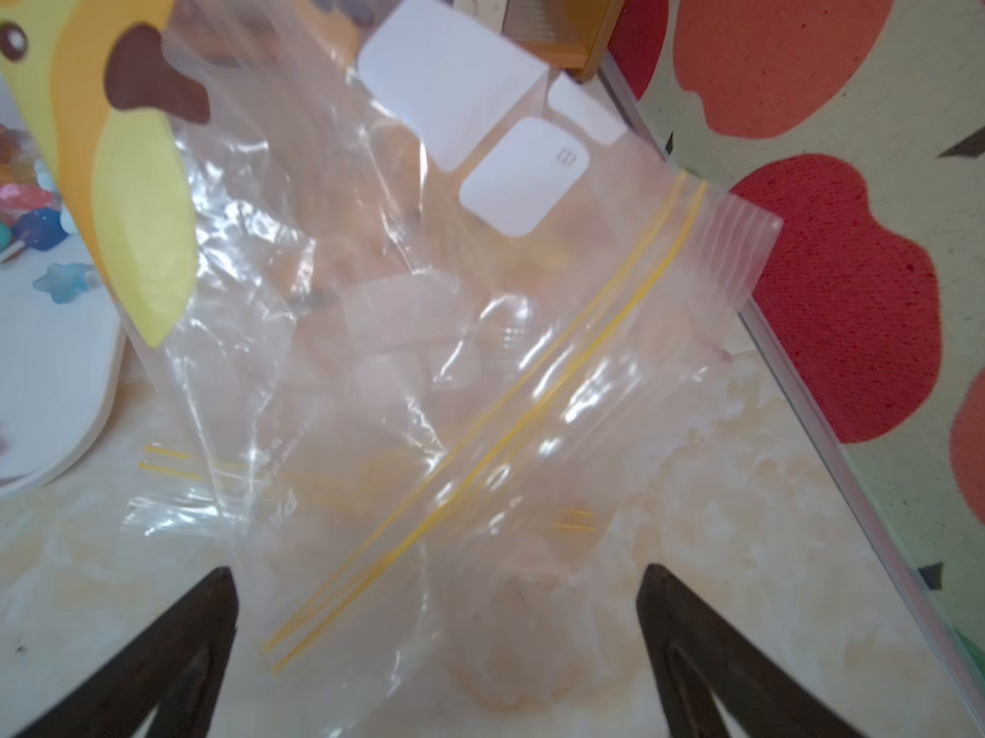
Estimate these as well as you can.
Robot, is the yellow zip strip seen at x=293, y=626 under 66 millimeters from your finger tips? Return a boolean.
false
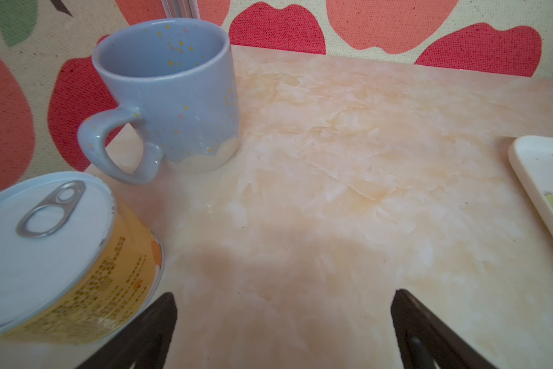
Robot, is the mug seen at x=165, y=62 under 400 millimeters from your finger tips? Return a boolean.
true
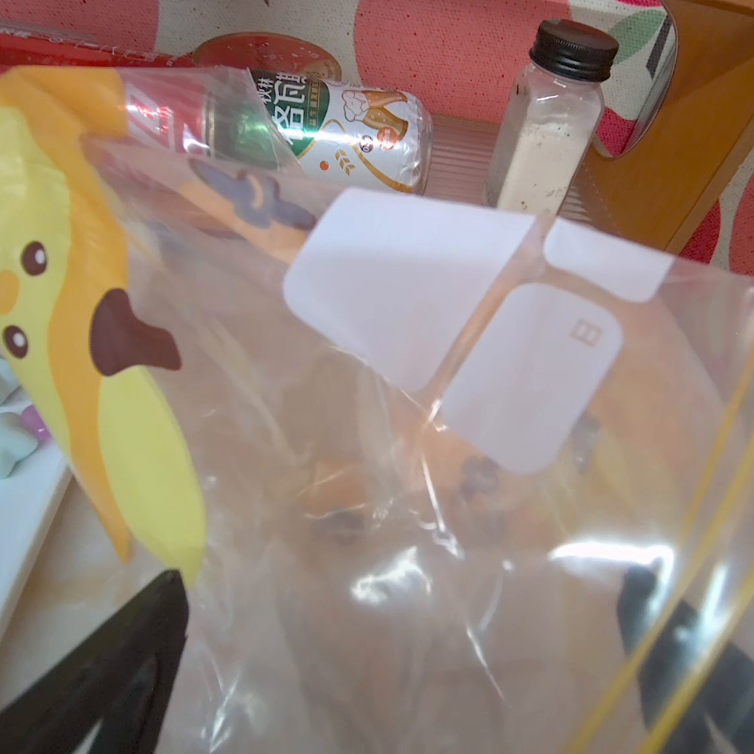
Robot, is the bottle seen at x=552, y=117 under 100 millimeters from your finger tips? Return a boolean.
false
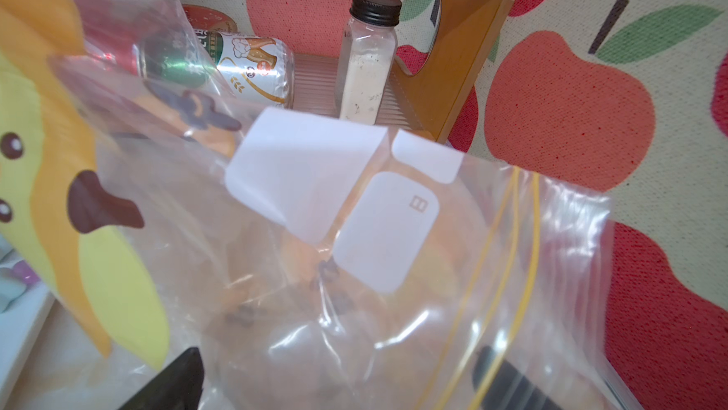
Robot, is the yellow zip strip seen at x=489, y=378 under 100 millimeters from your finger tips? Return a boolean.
true
